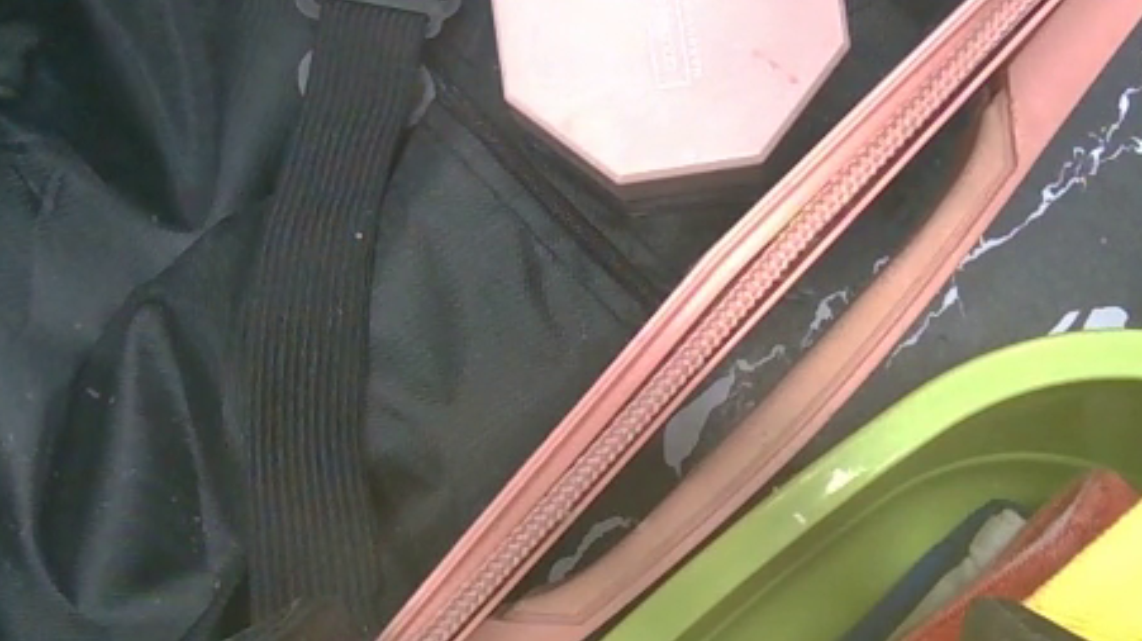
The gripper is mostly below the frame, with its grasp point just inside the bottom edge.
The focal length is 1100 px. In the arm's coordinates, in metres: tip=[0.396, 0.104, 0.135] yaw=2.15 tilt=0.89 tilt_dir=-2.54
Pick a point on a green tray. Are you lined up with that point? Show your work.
Green tray: at (1072, 404)
Where the gripper would land if it went straight down: (660, 597)
Error right in the image ≈ 0.076 m
Error up in the image ≈ 0.034 m
Image right, in the arm's axes = (cos(yaw), sin(yaw)) = (cos(2.15), sin(2.15)) = (-0.547, 0.837)
Image up, in the arm's axes = (-sin(yaw), cos(yaw)) = (-0.837, -0.547)
Move = error right × image right + error up × image up = 0.076 × (-0.547, 0.837) + 0.034 × (-0.837, -0.547) = (-0.070, 0.045) m
Goal = tip + move = (0.396, 0.104) + (-0.070, 0.045) = (0.326, 0.149) m
Distance to move = √((-0.070)² + 0.045²) = 0.083 m
Lined up (within 0.02 m)? 0.083 ≥ 0.02, so no
